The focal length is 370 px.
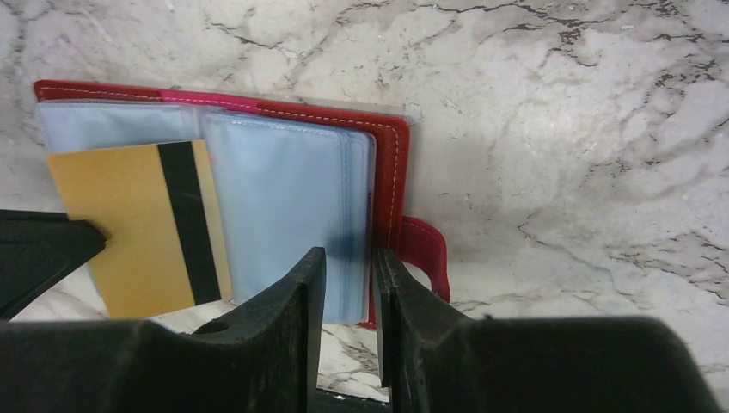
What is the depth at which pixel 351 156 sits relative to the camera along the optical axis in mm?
133

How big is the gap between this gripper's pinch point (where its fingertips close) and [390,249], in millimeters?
17

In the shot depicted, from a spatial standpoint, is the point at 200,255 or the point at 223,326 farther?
the point at 200,255

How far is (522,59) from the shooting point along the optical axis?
115 mm

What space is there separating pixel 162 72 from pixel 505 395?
16.8cm

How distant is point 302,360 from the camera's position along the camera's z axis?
8.8 cm

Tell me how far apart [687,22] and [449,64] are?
0.211ft

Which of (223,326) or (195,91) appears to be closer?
(223,326)

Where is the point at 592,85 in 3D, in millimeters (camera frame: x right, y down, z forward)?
(69, -38, 113)

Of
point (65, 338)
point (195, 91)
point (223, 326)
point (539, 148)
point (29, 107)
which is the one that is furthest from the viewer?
point (29, 107)

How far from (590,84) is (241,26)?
4.65 inches

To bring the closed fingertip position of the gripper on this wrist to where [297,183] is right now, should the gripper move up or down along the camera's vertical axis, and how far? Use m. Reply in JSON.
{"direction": "up", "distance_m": 0.028}

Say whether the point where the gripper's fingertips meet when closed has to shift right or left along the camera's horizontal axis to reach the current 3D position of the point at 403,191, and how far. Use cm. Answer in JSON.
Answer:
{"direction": "right", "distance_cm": 2.1}

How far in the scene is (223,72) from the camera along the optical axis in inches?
5.61

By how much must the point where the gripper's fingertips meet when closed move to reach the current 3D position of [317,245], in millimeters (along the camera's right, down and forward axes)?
(-14, -3, 5)

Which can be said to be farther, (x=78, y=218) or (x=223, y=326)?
(x=78, y=218)

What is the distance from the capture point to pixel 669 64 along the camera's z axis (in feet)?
0.35

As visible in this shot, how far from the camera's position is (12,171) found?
20.1 cm

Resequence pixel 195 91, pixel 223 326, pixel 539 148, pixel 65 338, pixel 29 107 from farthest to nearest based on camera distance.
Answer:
pixel 29 107
pixel 195 91
pixel 539 148
pixel 223 326
pixel 65 338

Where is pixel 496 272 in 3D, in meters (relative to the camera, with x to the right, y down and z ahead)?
(0.053, 0.026, 0.153)

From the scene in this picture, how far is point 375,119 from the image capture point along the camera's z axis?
0.437 ft

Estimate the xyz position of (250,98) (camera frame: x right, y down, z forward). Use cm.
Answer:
(-4.5, -4.3, 14.4)

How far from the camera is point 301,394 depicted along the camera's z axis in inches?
3.40

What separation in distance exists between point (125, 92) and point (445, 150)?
13.4 centimetres

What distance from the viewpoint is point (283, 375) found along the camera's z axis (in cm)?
6.9

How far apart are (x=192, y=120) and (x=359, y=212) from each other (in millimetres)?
75
